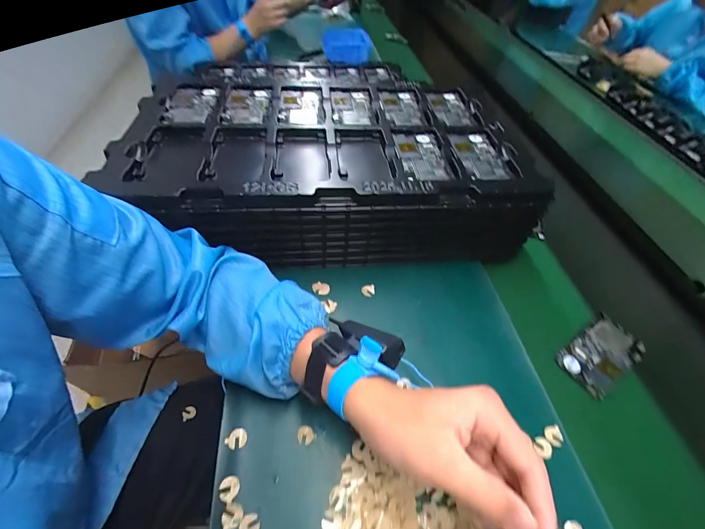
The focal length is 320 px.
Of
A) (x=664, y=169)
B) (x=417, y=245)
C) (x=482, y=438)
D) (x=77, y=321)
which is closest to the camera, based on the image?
(x=482, y=438)

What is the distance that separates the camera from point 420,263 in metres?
0.475

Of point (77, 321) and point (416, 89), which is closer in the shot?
point (77, 321)

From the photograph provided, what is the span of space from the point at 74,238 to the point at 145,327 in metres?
0.123

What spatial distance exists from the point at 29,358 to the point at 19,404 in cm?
3.1

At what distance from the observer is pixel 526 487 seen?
0.203 m

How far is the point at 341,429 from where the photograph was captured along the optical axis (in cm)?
32.7

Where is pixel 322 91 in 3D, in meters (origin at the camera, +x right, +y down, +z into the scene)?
(-0.051, -0.297, 0.547)

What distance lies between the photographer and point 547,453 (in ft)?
1.076

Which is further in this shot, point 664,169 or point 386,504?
point 664,169

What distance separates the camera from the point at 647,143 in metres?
1.046

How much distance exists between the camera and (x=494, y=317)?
1.410 ft

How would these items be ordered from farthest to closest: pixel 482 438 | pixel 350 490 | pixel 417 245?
1. pixel 417 245
2. pixel 350 490
3. pixel 482 438

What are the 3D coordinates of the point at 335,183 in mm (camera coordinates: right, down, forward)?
(-20, -98, 384)

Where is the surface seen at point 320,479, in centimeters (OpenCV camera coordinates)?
(-3.0, 20.2, 30.0)

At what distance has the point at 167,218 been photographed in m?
0.367

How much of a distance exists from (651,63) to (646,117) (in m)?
0.441

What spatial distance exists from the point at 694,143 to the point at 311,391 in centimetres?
111.2

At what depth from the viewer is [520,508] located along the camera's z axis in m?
0.197

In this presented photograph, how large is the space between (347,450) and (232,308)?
18.4 cm

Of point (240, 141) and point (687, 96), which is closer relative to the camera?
point (240, 141)

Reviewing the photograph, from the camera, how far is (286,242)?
1.384ft

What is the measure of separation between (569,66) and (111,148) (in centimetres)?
147.5
